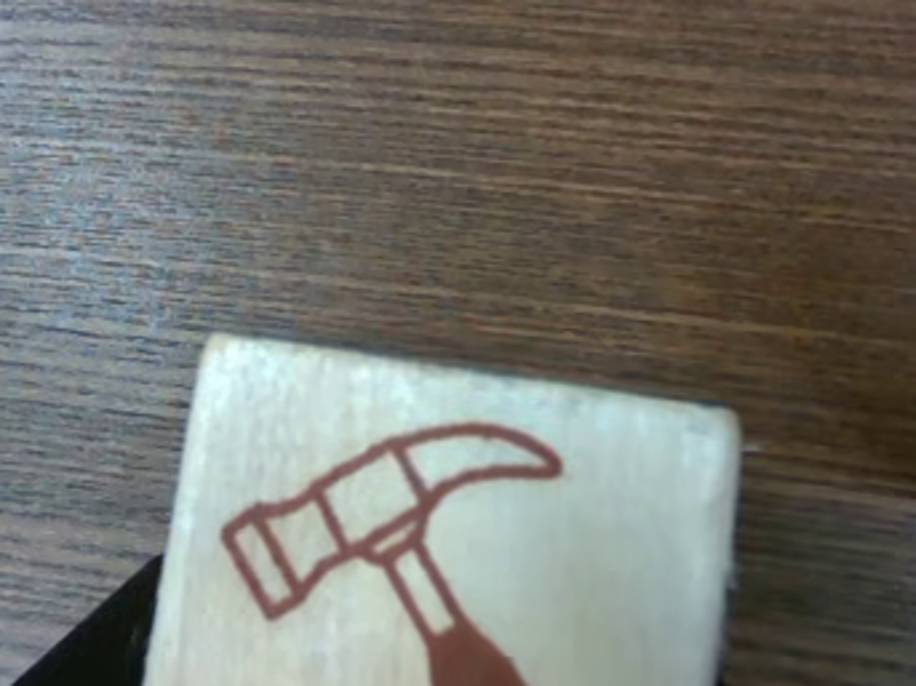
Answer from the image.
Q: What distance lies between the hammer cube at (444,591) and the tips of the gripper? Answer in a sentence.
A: The hammer cube at (444,591) sits 35 mm from the gripper's fingertips.
